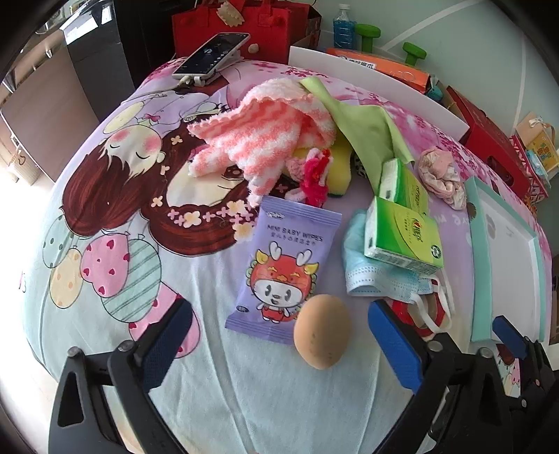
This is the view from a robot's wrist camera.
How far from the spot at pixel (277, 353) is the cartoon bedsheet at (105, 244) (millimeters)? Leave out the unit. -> 182
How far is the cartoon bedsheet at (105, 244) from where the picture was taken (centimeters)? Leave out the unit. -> 15.5
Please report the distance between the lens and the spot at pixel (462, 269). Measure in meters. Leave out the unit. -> 0.180
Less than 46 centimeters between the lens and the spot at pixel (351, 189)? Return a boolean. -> True
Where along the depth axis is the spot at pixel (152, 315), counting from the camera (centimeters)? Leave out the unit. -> 14.2
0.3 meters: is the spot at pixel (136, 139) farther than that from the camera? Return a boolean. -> False
